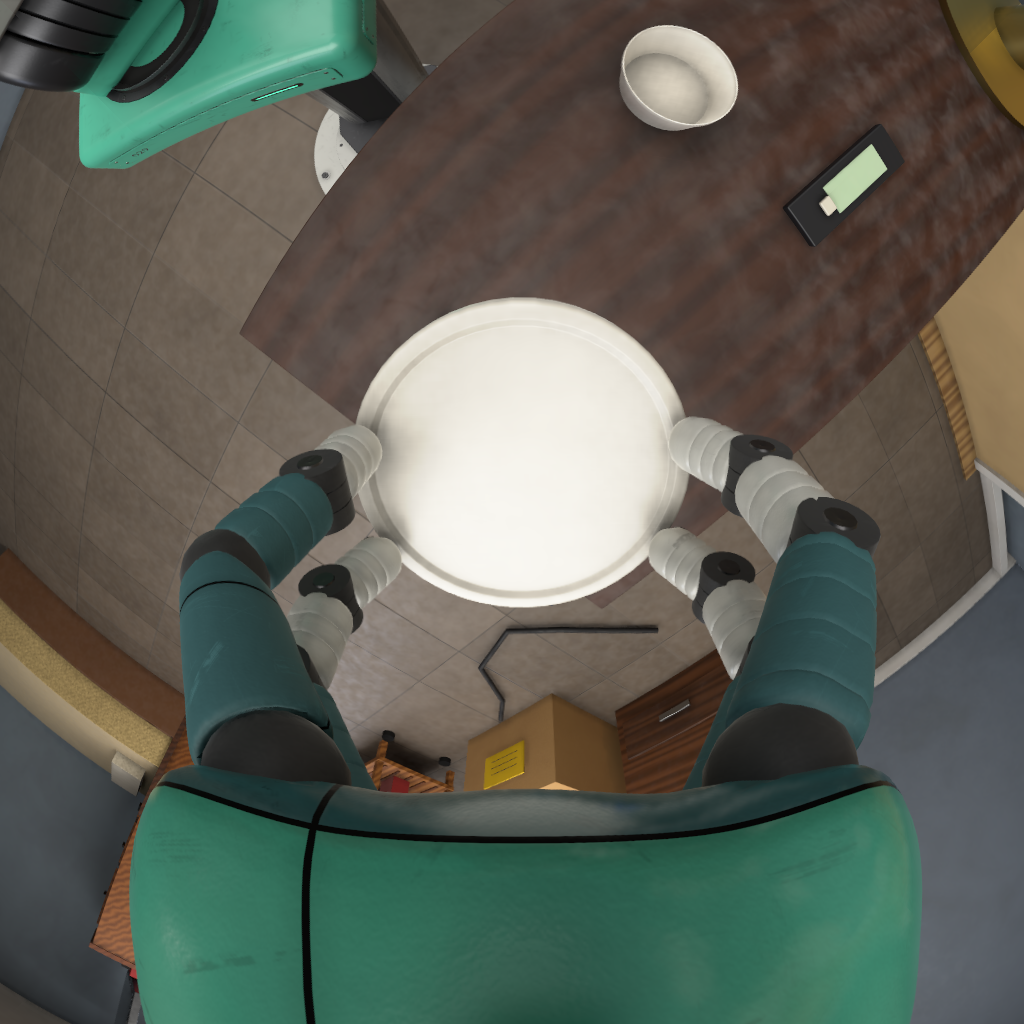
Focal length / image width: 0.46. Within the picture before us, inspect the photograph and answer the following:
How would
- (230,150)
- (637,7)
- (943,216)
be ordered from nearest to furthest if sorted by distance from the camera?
(637,7) < (943,216) < (230,150)

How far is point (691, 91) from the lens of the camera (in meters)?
0.275

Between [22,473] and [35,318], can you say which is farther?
[22,473]

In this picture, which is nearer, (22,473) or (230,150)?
(230,150)

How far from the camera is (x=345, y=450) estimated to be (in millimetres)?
112

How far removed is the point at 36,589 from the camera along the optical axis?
179.8 centimetres

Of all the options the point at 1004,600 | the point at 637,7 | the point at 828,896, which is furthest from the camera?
the point at 1004,600

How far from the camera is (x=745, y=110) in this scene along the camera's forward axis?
10.99 inches

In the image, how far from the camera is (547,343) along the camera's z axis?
11.8 cm

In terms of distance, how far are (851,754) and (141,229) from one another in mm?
1820

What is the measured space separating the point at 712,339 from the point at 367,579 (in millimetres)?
409

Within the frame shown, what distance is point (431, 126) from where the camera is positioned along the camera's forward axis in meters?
0.307

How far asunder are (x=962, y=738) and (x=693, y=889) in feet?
9.361

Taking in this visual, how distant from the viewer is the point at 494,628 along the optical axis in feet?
5.904

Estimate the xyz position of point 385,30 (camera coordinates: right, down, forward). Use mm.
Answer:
(-189, -719, 410)

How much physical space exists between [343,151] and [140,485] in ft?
4.912

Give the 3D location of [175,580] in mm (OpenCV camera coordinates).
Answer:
(-1550, 316, 1746)

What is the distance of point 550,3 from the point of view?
0.234 metres

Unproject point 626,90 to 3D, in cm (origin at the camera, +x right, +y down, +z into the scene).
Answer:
(9.3, -34.2, 26.1)

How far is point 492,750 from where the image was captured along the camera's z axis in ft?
6.768

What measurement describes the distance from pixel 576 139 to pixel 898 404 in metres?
1.627

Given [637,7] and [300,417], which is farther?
[300,417]

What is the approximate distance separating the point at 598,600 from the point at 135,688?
9.714 feet
